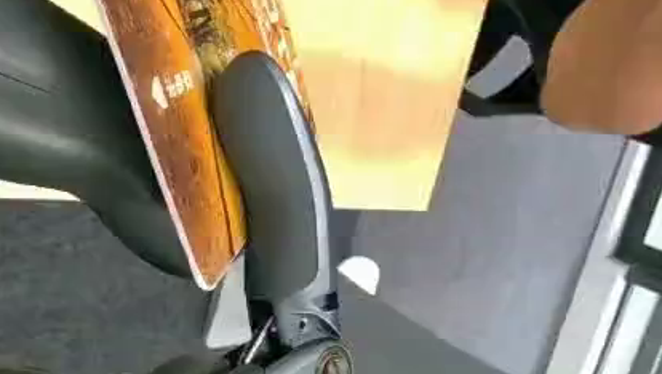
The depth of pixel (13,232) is 47 in.
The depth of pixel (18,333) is 50 in.
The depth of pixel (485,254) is 103 in.
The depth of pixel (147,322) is 59 in.
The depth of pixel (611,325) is 145 in.
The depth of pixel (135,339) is 59 in.
